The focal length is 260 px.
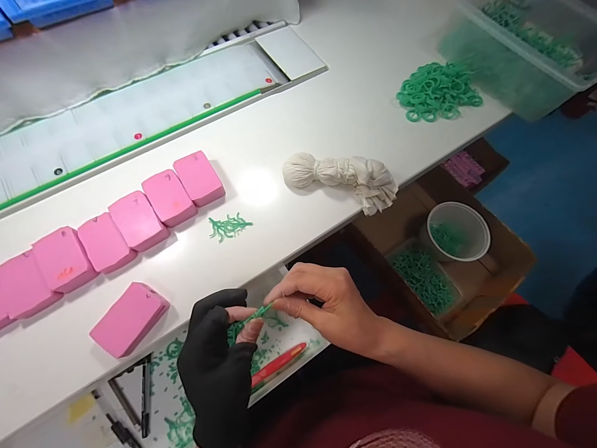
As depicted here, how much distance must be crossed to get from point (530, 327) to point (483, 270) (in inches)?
5.40

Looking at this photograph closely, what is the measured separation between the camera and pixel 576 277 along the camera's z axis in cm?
96.2

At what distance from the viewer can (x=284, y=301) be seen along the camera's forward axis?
26.4 cm

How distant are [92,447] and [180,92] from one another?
529 mm

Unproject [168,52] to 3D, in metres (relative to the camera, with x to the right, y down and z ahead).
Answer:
(-0.218, -0.288, 0.430)

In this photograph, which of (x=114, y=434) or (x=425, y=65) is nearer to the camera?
(x=114, y=434)

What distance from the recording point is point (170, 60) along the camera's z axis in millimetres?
446

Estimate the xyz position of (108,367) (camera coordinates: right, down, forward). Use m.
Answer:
(-0.213, 0.161, 0.288)

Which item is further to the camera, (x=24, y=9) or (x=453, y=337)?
(x=453, y=337)

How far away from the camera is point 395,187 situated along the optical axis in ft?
1.17

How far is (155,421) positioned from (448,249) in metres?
0.66

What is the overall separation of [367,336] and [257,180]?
255 mm

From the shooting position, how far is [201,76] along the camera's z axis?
1.429ft

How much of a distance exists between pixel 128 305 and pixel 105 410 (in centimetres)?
21.1

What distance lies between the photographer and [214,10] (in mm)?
427

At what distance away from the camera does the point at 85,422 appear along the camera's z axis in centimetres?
35.8

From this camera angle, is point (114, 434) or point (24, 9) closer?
point (24, 9)

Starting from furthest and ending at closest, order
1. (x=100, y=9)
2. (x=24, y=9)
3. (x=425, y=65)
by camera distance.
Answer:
(x=425, y=65)
(x=100, y=9)
(x=24, y=9)

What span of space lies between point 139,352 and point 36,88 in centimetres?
40.1

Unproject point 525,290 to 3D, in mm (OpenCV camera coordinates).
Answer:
(1033, 303, 1166)

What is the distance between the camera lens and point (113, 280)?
0.32 metres

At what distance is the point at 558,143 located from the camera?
993 millimetres

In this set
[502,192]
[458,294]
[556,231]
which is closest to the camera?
[458,294]
